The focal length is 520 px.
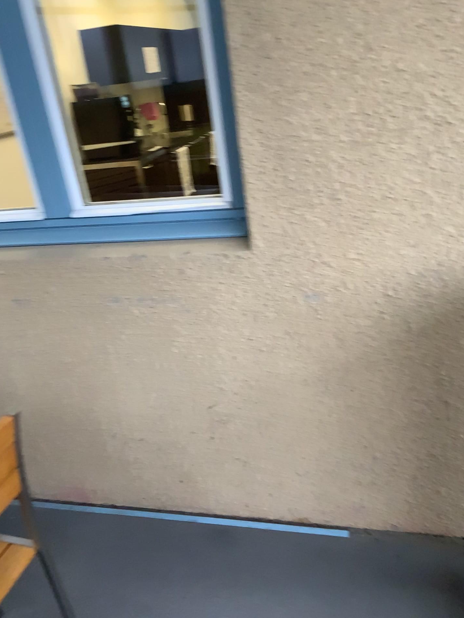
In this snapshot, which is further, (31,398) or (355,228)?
(31,398)

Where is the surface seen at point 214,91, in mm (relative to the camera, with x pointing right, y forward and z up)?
(-48, 1417, 599)

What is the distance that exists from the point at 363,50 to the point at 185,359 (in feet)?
3.18

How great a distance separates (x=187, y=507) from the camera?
6.19ft

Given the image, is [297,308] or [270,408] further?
[270,408]

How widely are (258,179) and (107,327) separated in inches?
26.9

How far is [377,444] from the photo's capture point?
5.15 feet

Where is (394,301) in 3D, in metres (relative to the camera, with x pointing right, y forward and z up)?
(0.43, 1.36, 0.02)

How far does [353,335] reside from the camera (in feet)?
4.69

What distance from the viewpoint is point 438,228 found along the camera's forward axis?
4.09 ft

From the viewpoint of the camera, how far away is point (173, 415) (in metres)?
1.72

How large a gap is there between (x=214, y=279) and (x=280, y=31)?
0.64 metres

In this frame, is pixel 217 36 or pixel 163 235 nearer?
pixel 217 36

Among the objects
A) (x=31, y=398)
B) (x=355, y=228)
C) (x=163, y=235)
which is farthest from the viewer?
(x=31, y=398)

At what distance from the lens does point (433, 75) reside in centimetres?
110

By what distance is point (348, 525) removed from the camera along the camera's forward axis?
1.72 metres

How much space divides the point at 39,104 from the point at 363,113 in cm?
95

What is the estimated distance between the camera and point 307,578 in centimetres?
160

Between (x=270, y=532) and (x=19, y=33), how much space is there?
1723 millimetres

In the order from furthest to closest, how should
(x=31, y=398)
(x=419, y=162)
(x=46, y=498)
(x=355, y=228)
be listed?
(x=46, y=498) > (x=31, y=398) > (x=355, y=228) > (x=419, y=162)

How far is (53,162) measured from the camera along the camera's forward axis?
1554 millimetres

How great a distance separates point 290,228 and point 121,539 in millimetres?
1241

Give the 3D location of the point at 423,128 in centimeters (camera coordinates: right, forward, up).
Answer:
(43, 115, 41)
